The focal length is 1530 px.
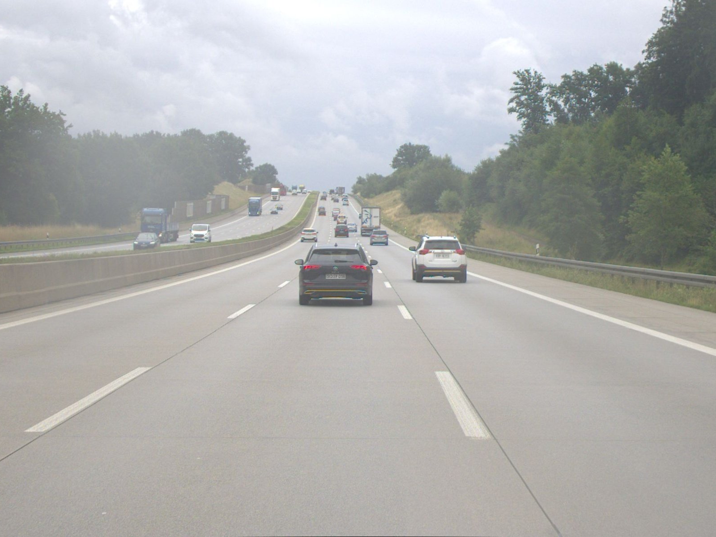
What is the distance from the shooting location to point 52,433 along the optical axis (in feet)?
39.9

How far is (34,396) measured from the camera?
1497 centimetres

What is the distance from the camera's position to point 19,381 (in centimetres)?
1633

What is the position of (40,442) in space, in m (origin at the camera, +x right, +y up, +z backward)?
(-2.42, -1.32, -11.67)

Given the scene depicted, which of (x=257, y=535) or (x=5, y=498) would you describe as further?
(x=5, y=498)

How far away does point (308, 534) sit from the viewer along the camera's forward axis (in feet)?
26.5

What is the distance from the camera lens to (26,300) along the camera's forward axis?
32.9 meters

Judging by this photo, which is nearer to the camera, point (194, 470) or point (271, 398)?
point (194, 470)

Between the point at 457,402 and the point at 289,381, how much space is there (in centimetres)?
271

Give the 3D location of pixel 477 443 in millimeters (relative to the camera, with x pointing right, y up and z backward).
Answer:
(923, -1346, -11877)

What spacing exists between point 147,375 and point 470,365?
4.20 m

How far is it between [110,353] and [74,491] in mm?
11428

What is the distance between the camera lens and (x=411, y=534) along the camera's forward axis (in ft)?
26.7

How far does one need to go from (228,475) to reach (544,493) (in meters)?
2.05

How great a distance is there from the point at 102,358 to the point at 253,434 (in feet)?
25.9

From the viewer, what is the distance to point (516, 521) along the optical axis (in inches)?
335

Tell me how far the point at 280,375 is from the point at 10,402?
154 inches

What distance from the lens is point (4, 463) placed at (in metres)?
10.5

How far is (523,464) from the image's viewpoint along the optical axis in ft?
35.2

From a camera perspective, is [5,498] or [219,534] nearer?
[219,534]

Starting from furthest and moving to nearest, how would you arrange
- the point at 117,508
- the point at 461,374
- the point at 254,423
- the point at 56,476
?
the point at 461,374, the point at 254,423, the point at 56,476, the point at 117,508

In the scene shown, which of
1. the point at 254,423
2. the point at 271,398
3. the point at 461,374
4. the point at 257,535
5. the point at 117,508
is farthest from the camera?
the point at 461,374

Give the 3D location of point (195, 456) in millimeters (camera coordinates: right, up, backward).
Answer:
(-1157, -1331, -10918)
